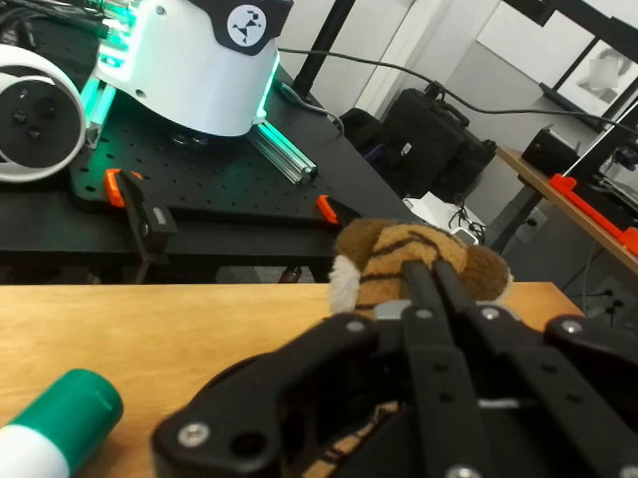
Given point (493, 54) and point (595, 232), the farther one from the lens is point (493, 54).
The range from the camera to point (411, 103) is 7.2 ft.
From point (284, 387) to point (411, 103) it is 7.3 ft.
The distance between the camera and point (284, 387) comes out to 0.3 ft.
Measured point to point, point (493, 54) and point (595, 232) are 4.3 ft apart.
